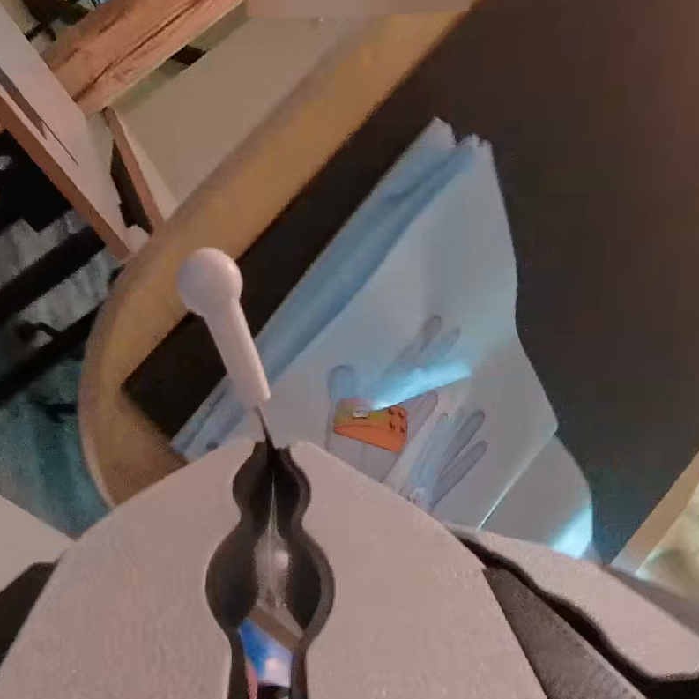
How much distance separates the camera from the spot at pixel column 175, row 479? 11 cm
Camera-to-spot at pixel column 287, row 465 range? 11 cm
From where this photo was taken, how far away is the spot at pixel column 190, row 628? 8 cm
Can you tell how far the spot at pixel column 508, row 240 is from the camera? 21 cm
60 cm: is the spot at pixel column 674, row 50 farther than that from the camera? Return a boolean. false
